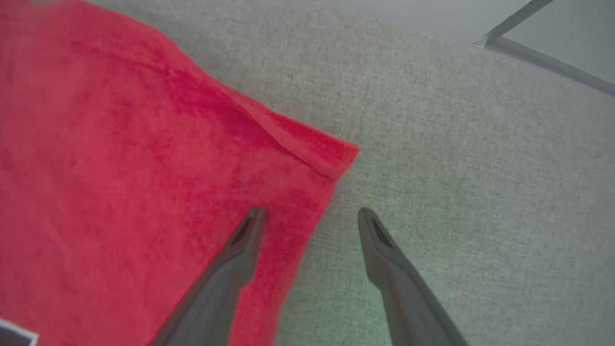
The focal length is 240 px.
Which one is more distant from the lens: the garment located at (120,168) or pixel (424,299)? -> garment located at (120,168)
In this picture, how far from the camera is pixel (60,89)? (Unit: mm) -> 114
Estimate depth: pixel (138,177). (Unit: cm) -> 11.4
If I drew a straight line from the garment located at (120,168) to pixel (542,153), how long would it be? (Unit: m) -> 0.240
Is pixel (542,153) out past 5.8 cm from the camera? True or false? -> true
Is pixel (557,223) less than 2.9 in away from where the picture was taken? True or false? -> false
